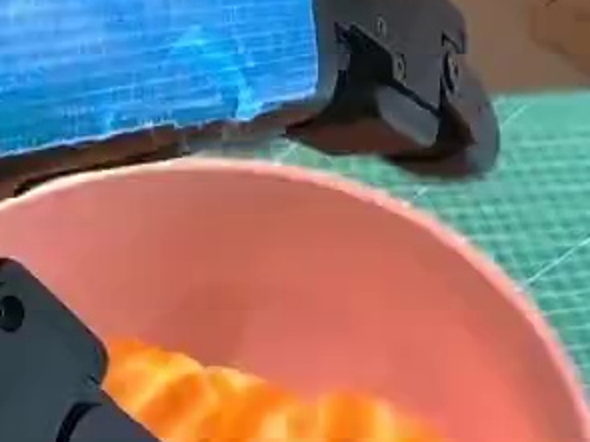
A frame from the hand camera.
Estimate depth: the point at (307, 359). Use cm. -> Roughly 25.8 centimeters.
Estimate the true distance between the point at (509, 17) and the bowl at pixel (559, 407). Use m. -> Best guess: 1.871 meters.
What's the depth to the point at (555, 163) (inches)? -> 16.4 inches or so.
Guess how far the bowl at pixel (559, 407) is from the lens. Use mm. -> I'd say 193 millimeters.
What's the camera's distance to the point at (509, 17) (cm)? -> It's about 192.3 centimeters away.
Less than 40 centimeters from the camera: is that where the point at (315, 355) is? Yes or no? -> yes
